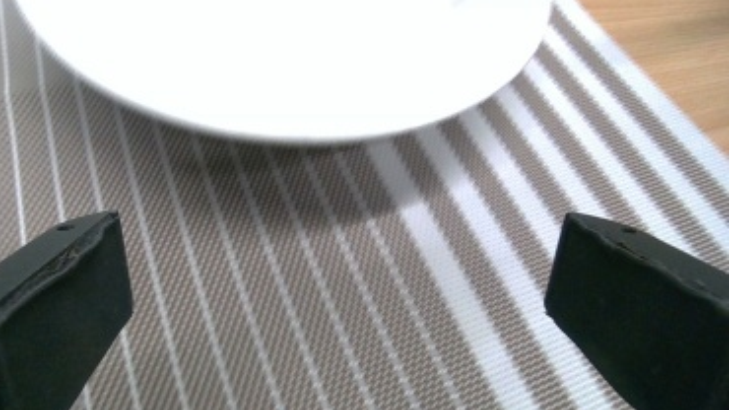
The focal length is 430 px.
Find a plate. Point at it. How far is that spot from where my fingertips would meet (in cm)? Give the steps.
Where the fingertips would meet: pixel (349, 240), depth: about 11.2 cm
Plate: pixel (280, 69), depth: about 17.6 cm
Forward = object depth - fingertip depth = 17.6 - 11.2 = 6.4 cm
Right of the fingertips: about -2.3 cm
Down from the fingertips: about -6.9 cm
Straight-line distance = sqrt(forward^2 + right^2 + down^2) = sqrt(6.4^2 + (-2.3)^2 + (-6.9)^2) = 9.7 cm
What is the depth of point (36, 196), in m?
0.15
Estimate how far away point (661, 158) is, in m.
0.18
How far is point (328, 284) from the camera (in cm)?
14.3
